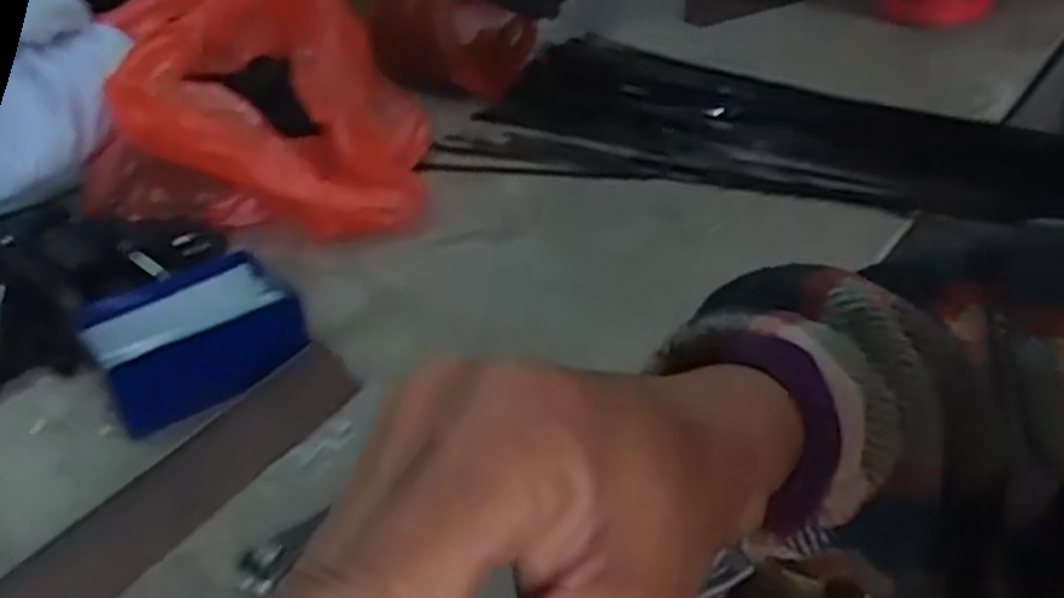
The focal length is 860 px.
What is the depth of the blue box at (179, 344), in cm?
49.6
